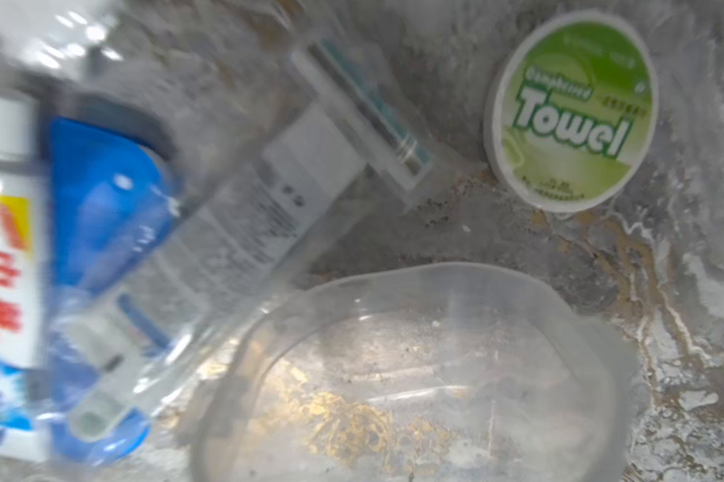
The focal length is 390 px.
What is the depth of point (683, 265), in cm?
13.1
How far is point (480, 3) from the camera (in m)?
0.100
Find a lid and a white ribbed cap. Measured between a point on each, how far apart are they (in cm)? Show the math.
Lid: at (570, 120), depth ≈ 10.2 cm
White ribbed cap: at (0, 129), depth ≈ 9.1 cm
Gap across the image ≈ 13.9 cm
Depth gap = 10.2 - 9.1 = 1.1 cm
Total distance = √(gap across the image² + depth gap²) = √(13.9² + 1.1²) = 13.9 cm
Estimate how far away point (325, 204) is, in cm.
11.0
